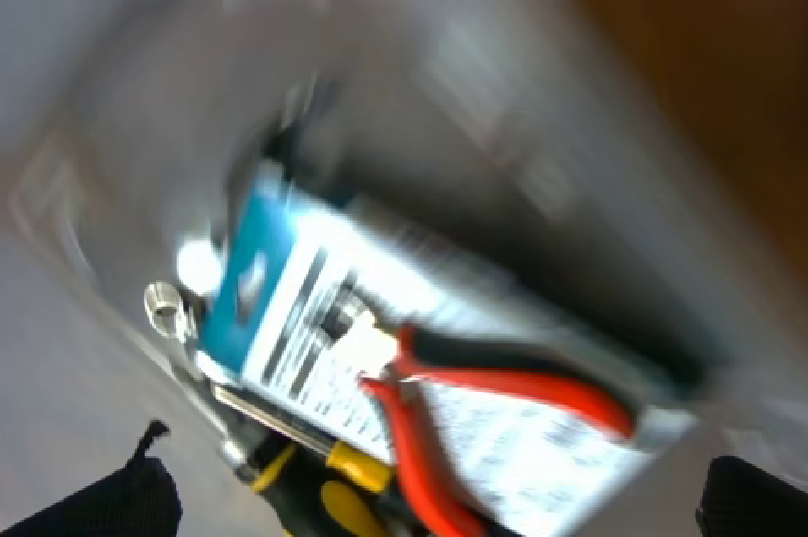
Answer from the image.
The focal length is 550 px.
> i need the depth for the stubby yellow-and-black screwdriver near (x=335, y=531)
Report lengths in m.
The stubby yellow-and-black screwdriver near (x=335, y=531) lies at roughly 0.211m from the camera.
> how much do i slide the jaws over and up or down so they're lined up on the stubby yellow-and-black screwdriver near (x=335, y=531)
Report lengths in m.
Getting the TCP in line with the stubby yellow-and-black screwdriver near (x=335, y=531) takes 0.039m left and 0.097m down.
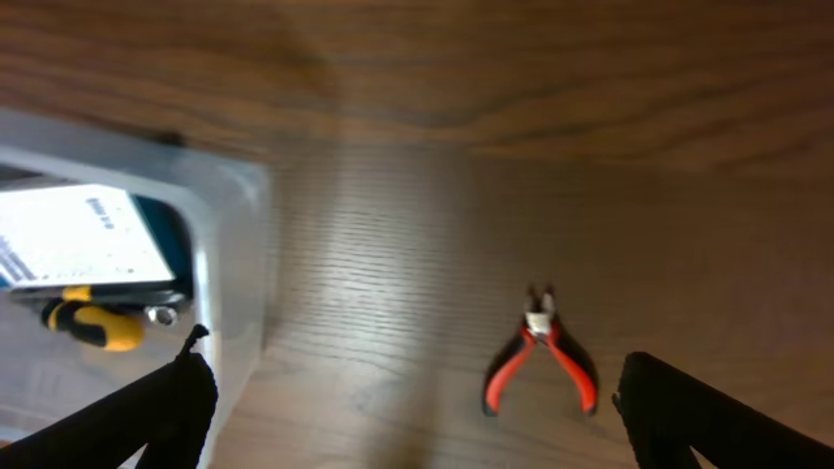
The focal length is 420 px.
> i need the depth for the container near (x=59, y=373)
Report lengths in m.
The container lies at roughly 0.371m from the camera.
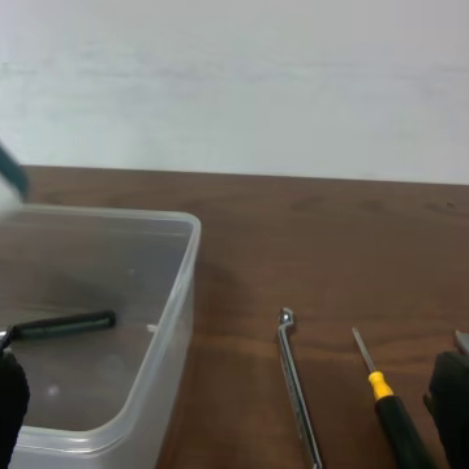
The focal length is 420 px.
> i need the depth for the fat black-and-yellow screwdriver
Report lengths in m.
The fat black-and-yellow screwdriver lies at roughly 0.256m from the camera.
